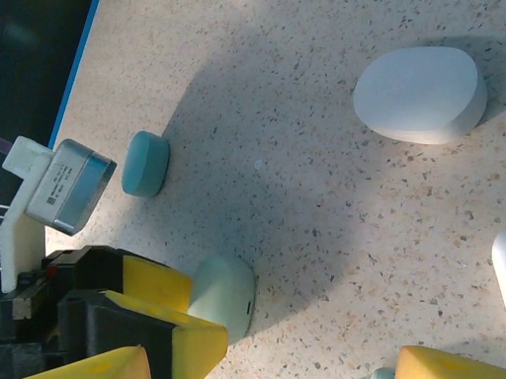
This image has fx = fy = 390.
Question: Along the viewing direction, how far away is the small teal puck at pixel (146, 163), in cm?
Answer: 33.4 centimetres

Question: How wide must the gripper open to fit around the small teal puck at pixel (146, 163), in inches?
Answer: 1.6 inches

